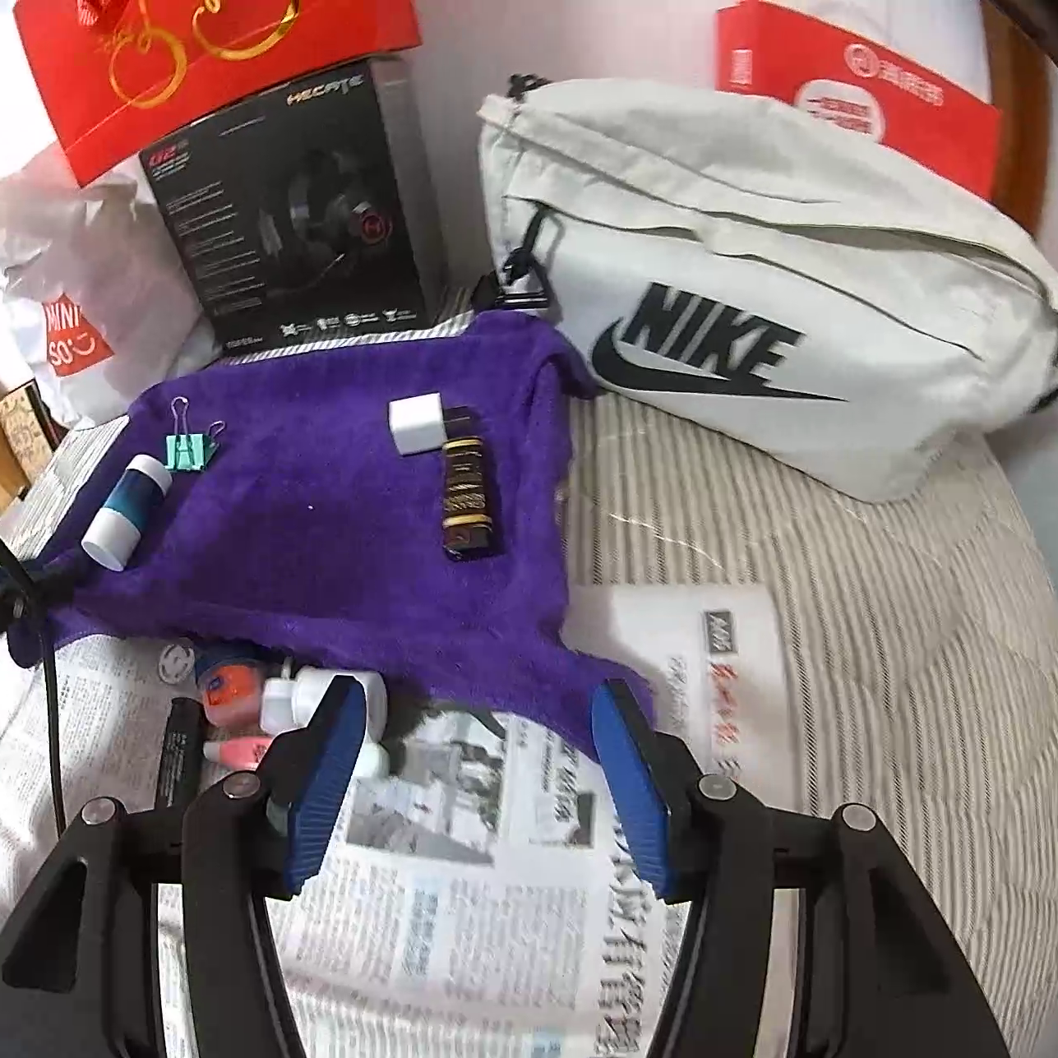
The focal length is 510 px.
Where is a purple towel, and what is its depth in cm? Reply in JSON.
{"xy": [319, 541], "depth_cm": 26.1}
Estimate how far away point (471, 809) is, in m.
0.179
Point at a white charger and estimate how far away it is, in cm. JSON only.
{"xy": [417, 421], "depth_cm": 27.0}
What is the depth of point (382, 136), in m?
0.248
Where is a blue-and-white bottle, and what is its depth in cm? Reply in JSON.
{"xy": [127, 511], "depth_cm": 26.7}
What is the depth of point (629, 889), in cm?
14.9
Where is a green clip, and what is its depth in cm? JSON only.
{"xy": [187, 451], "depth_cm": 31.5}
